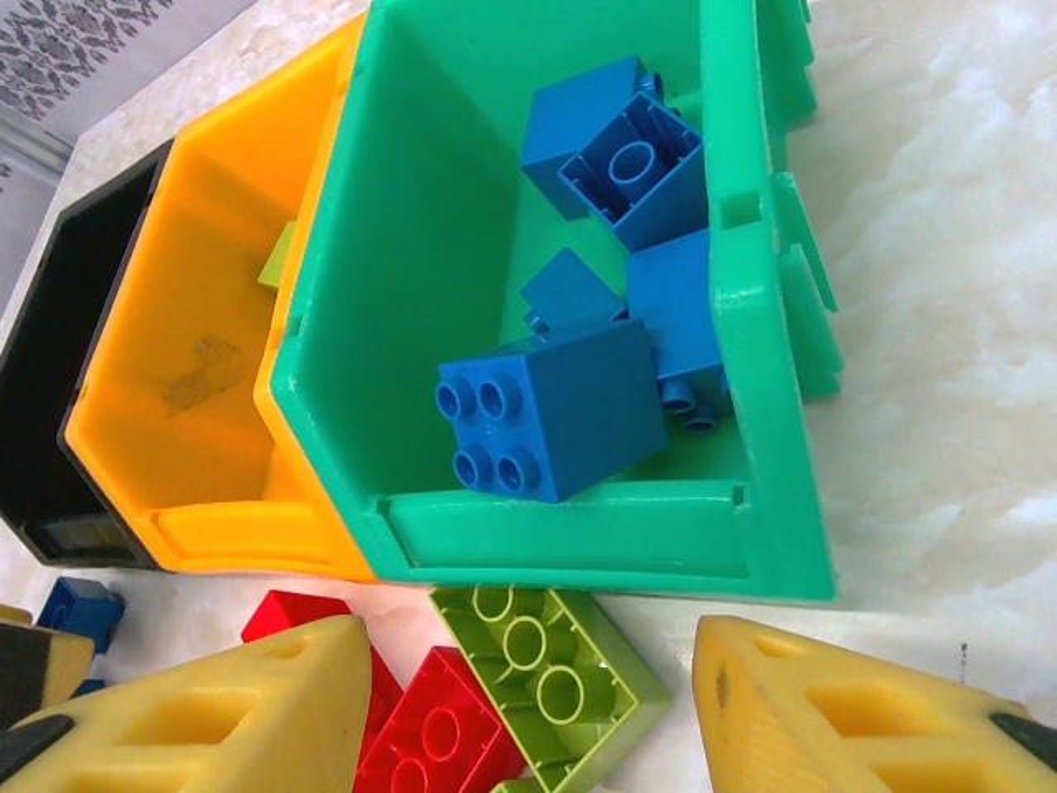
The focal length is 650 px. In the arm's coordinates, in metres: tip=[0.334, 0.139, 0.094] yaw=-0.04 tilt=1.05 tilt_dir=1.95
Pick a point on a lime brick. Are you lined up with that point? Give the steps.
Lime brick: pixel (554, 669)
Where the gripper would land if lowered straight down: (731, 677)
Error right in the image ≈ -0.036 m
Error up in the image ≈ 0.002 m
Image right, in the arm's axes = (cos(yaw), sin(yaw)) = (cos(-0.04), sin(-0.04)) = (0.999, -0.040)
Image up, in the arm's axes = (-sin(yaw), cos(yaw)) = (0.040, 0.999)
Move = error right × image right + error up × image up = -0.036 × (0.999, -0.040) + 0.002 × (0.040, 0.999) = (-0.036, 0.003) m
Target = tip + move = (0.334, 0.139) + (-0.036, 0.003) = (0.298, 0.142) m
Length of the move = √((-0.036)² + 0.003²) = 0.036 m
Lined up (within 0.02 m)? 0.036 ≥ 0.02, so no
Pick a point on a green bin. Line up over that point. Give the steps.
Green bin: pixel (777, 413)
Where the gripper would land if lowered straight down: (731, 677)
Error right in the image ≈ 0.035 m
Error up in the image ≈ 0.035 m
Image right, in the arm's axes = (cos(yaw), sin(yaw)) = (cos(-0.04), sin(-0.04)) = (0.999, -0.040)
Image up, in the arm's axes = (-sin(yaw), cos(yaw)) = (0.040, 0.999)
Move = error right × image right + error up × image up = 0.035 × (0.999, -0.040) + 0.035 × (0.040, 0.999) = (0.036, 0.034) m
Target = tip + move = (0.334, 0.139) + (0.036, 0.034) = (0.370, 0.173) m
Length of the move = √(0.036² + 0.034²) = 0.050 m
Lined up before the move (within 0.02 m)? 0.050 ≥ 0.02, so no
